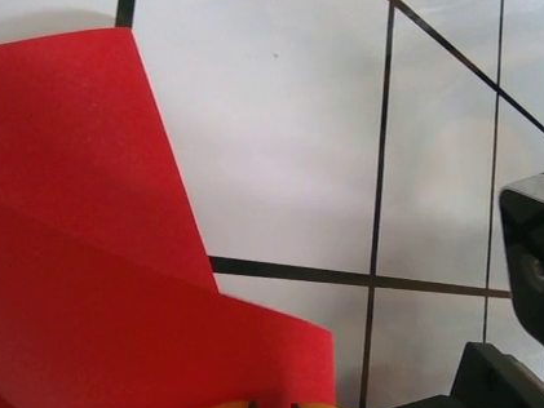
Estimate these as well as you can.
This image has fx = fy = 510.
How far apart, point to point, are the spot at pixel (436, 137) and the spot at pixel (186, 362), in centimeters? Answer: about 15.7 centimeters
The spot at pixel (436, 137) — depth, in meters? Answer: about 0.207 meters
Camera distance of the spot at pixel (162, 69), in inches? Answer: about 4.5 inches
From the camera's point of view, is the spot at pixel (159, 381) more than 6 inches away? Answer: no
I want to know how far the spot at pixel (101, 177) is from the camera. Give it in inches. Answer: about 3.7 inches
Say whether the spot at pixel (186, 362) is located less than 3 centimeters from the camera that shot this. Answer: no
